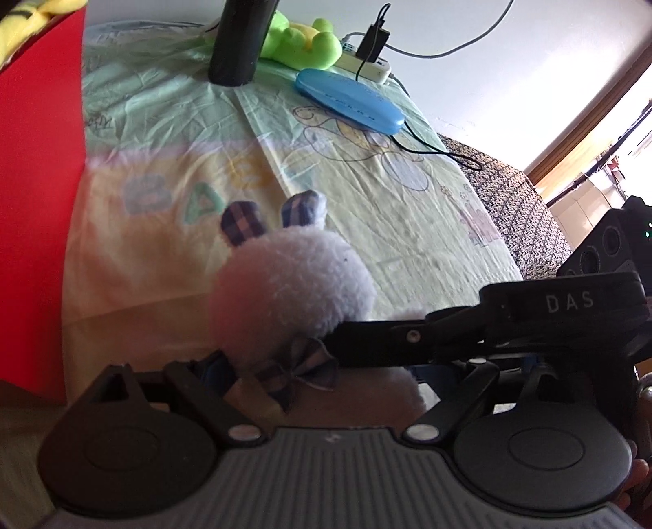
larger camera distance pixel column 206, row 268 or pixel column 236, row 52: pixel column 236, row 52
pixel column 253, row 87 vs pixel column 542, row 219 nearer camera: pixel column 253, row 87
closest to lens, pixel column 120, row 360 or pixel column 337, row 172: pixel column 120, row 360
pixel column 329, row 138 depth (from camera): 0.315 m
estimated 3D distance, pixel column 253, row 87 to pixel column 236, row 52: 0.056 m
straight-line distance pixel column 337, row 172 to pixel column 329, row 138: 0.058 m
